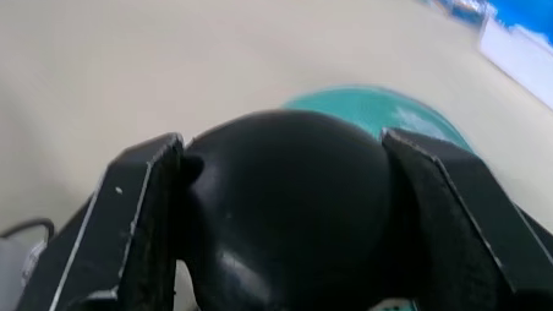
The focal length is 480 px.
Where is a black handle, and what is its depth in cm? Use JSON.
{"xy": [284, 229], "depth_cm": 7.3}
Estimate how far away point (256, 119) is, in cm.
9.3
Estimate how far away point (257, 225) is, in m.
0.07
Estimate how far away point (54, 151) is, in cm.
48.8
